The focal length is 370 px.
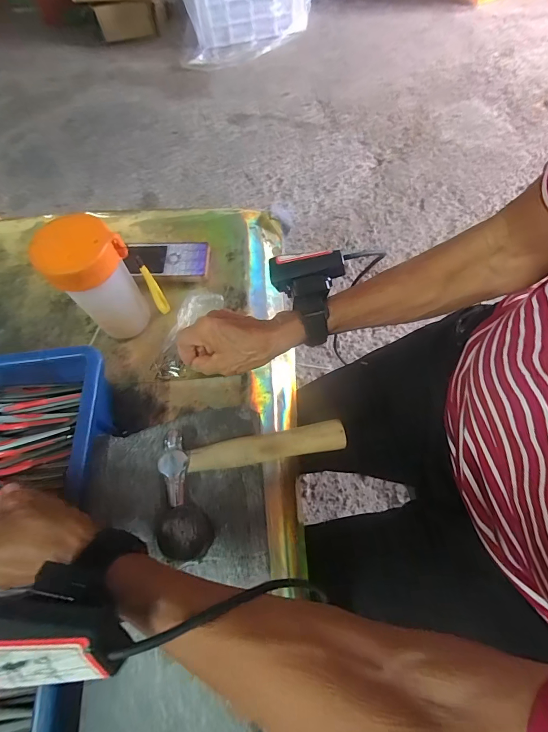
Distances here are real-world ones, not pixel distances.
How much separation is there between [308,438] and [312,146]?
138.7 centimetres

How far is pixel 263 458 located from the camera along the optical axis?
0.985 feet

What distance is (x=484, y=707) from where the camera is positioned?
0.13m

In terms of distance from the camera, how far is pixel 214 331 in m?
0.35

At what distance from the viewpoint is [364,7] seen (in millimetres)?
1833

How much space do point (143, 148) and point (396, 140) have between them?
0.94 metres

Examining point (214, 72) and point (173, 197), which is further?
point (214, 72)

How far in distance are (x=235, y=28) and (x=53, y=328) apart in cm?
185.7

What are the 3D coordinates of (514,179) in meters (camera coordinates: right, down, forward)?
(0.808, -0.626, 1.232)

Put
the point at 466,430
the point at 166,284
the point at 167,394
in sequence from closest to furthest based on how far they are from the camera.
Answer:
the point at 466,430 → the point at 167,394 → the point at 166,284

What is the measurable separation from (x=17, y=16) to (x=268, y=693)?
282.7cm

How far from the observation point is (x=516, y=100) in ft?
4.58

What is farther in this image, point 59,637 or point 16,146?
point 16,146

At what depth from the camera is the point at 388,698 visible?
5.85 inches

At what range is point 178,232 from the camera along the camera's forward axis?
0.49 meters

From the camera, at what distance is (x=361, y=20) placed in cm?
176.2

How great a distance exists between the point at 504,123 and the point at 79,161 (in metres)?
1.57

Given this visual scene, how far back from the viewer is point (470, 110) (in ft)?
4.53

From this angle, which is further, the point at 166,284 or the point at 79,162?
the point at 79,162

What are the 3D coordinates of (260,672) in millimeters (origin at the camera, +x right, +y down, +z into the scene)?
(-6, 139, 167)

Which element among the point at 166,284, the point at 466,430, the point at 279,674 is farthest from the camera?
the point at 166,284

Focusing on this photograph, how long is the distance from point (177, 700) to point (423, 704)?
0.605 ft

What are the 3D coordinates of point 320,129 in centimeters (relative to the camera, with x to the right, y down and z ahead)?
(17.7, -90.5, 140.9)
